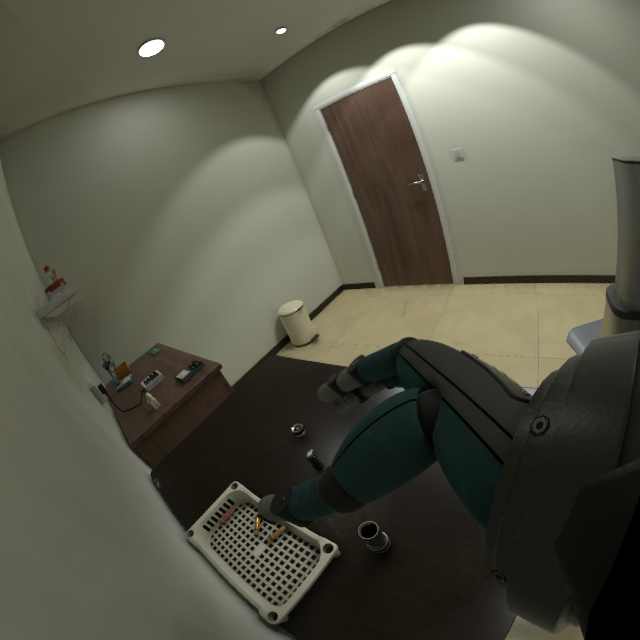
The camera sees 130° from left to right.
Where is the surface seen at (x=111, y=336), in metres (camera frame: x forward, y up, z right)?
(1.521, -0.110, -1.393)

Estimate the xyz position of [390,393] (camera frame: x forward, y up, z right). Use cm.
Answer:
(64.3, -17.6, 16.8)

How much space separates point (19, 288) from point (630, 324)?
4.759ft

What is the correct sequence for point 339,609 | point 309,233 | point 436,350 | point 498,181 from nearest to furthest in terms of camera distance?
point 436,350 → point 339,609 → point 498,181 → point 309,233

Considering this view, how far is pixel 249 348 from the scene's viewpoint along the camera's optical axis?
239.5cm

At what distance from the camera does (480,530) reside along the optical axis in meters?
0.294

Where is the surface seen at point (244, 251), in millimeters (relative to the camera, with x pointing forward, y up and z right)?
(2328, 593, -653)

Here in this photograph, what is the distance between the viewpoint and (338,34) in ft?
5.156

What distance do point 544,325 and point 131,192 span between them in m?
3.052

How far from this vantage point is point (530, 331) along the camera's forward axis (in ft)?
5.074

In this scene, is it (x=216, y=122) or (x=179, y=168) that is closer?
(x=179, y=168)

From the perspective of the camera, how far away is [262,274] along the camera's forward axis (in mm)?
2483

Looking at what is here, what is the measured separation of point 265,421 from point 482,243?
2286 millimetres

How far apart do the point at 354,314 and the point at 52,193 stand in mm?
2753

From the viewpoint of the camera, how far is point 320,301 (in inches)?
121.11

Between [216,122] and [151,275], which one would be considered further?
[216,122]

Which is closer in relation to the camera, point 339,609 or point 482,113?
point 339,609

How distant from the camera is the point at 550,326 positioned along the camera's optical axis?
4.871 ft

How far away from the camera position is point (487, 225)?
1.987m

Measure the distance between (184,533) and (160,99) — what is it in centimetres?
273.9

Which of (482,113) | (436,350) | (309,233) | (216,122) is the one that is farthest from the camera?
(309,233)

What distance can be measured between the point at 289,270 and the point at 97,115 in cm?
226.4

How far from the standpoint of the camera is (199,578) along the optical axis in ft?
0.881
